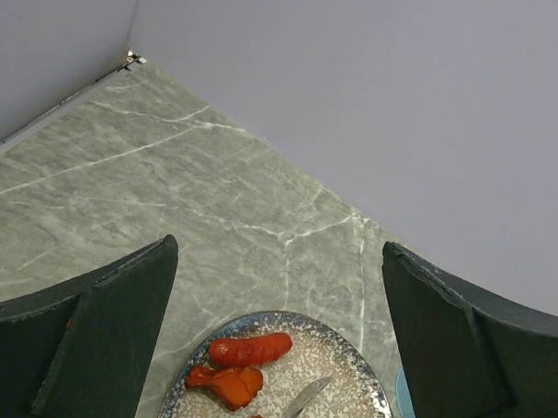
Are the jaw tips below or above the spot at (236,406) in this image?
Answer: Above.
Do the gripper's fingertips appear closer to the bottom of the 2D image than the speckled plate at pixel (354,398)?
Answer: No.
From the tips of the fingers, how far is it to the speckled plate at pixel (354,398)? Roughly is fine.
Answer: 35cm.
